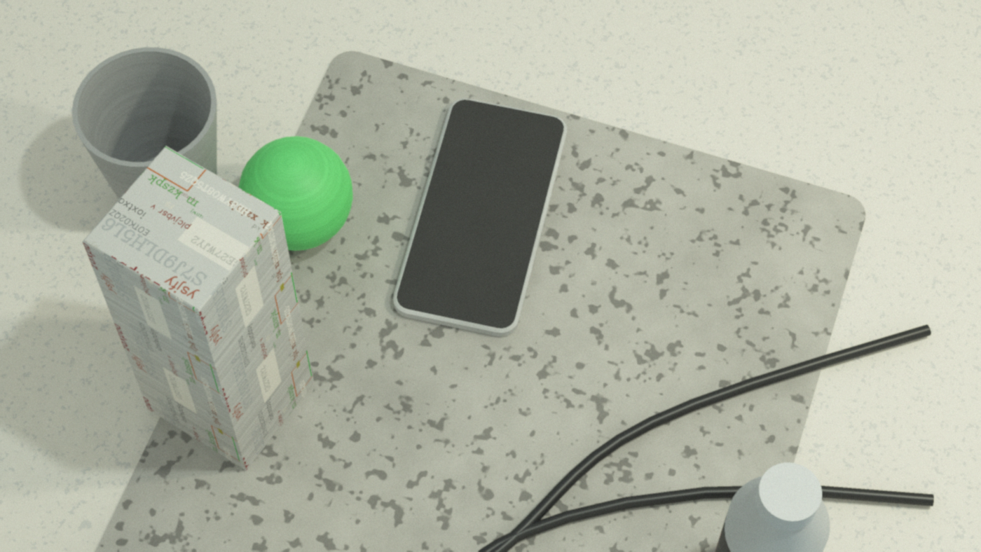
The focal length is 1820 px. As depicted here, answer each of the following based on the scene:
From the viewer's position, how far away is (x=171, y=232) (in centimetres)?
86.7

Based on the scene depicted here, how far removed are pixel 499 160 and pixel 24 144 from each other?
0.961 ft

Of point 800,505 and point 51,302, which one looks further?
point 51,302

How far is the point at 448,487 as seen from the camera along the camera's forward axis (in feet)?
3.314

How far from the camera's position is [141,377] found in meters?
0.989

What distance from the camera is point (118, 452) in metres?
1.021

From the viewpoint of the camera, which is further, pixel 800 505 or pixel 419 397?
pixel 419 397

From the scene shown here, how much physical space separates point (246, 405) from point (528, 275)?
0.196 meters

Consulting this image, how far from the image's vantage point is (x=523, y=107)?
113.2 centimetres

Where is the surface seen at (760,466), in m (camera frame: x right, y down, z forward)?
(0.151, 0.107, 1.016)

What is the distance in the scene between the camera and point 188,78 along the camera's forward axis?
1048 millimetres

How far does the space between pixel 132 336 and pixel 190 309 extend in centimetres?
10.0

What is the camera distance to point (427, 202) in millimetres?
1090

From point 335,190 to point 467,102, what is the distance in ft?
0.413

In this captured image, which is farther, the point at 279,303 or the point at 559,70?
the point at 559,70

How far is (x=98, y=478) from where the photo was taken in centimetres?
101.4

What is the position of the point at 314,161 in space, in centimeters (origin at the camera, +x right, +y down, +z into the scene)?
(-10.1, -6.5, 103.8)
